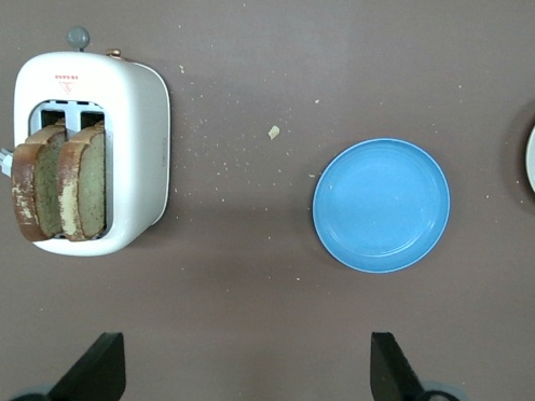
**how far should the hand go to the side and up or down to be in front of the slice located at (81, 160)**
Shift it 7in left and 3in up.

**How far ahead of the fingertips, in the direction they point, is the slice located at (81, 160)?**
Roughly 9in ahead of the tips.

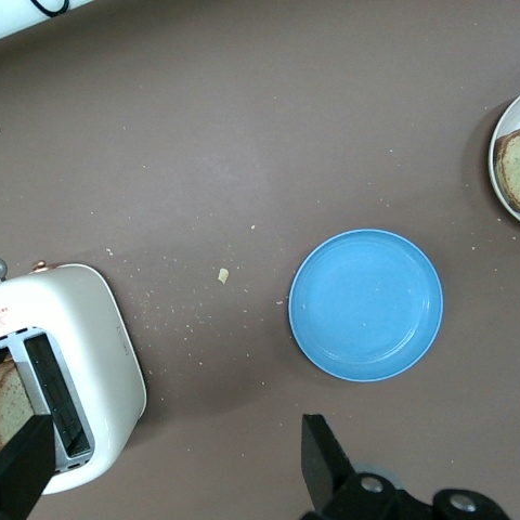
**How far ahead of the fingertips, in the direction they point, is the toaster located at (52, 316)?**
Roughly 10in ahead of the tips.

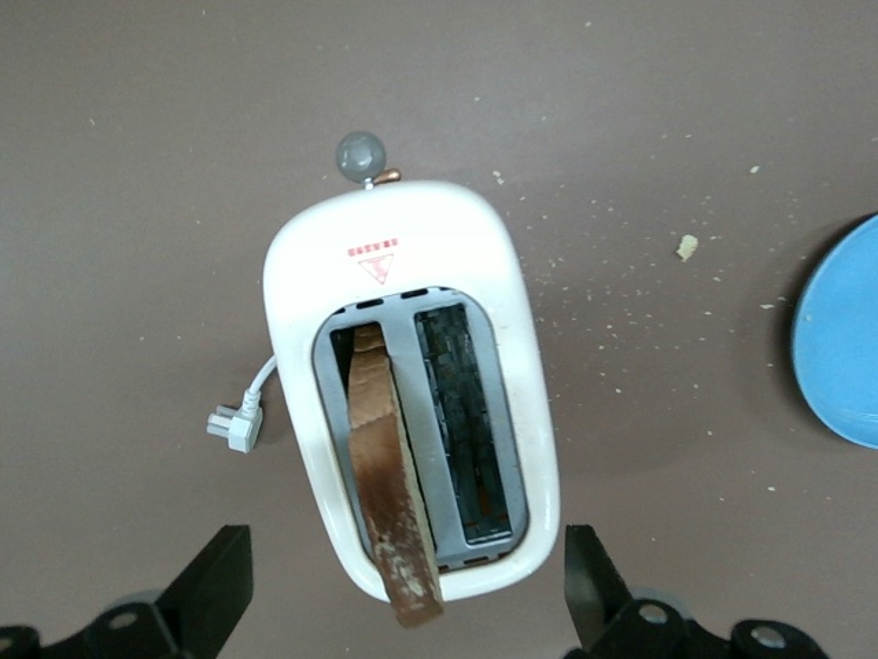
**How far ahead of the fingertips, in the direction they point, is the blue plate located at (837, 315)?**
Roughly 10in ahead of the tips.

